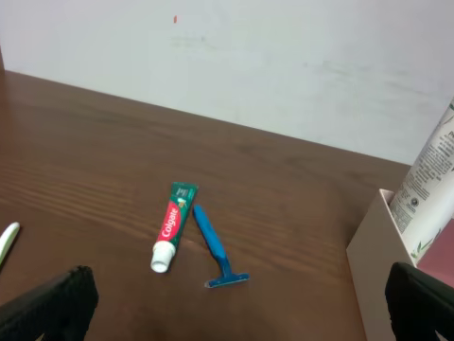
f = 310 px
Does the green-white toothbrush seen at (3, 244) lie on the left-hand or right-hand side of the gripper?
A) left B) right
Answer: A) left
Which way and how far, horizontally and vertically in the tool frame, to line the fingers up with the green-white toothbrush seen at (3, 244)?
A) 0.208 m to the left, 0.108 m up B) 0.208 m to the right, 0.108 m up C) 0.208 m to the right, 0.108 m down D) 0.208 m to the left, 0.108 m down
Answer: D) 0.208 m to the left, 0.108 m down
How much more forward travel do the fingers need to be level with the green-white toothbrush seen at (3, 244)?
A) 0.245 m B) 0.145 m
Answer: B) 0.145 m
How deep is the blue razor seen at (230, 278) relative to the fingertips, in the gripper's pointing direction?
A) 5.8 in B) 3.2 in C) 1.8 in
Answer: A) 5.8 in
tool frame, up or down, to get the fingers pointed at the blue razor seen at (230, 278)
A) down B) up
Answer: A) down
